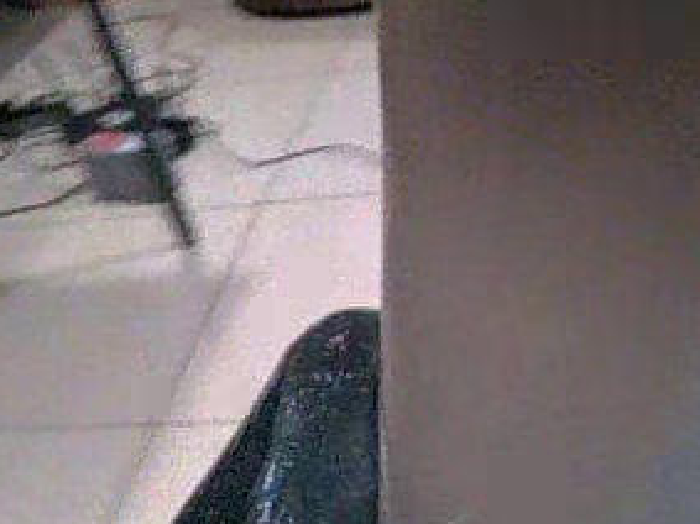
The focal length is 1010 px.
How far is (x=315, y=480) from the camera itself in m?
0.062

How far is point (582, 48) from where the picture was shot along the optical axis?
5.3 cm

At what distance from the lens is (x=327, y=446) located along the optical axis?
2.50 inches

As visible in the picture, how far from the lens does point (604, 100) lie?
2.12 inches

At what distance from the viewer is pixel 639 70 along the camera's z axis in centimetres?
5.3

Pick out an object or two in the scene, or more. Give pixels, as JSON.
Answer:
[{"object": "pale handle", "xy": [582, 211]}]

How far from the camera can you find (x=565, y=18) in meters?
0.053
